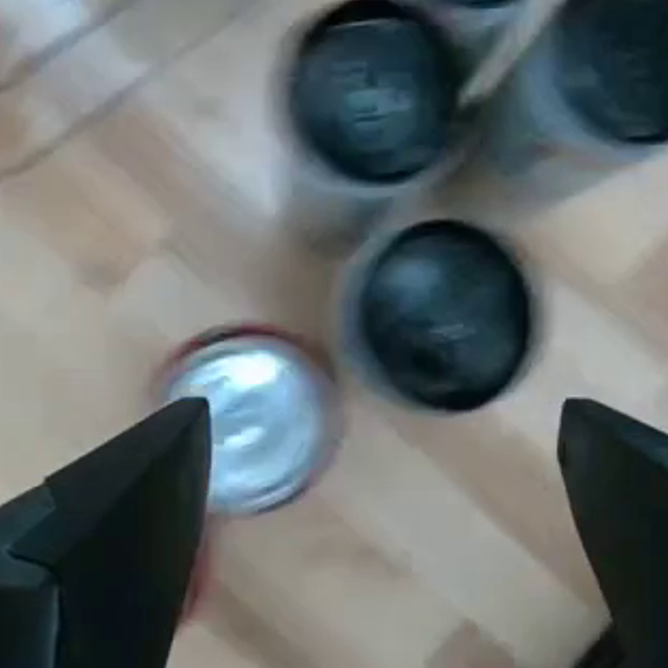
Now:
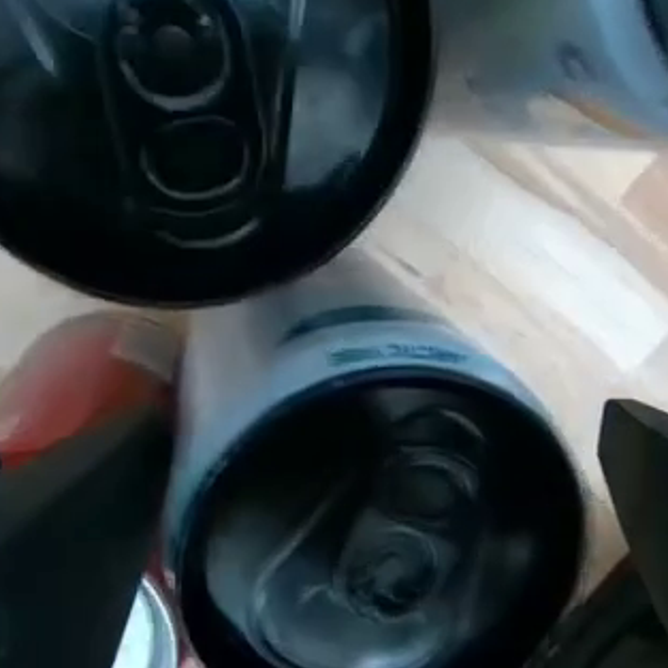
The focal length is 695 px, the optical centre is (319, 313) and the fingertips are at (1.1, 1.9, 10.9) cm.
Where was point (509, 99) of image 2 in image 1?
[522, 174]
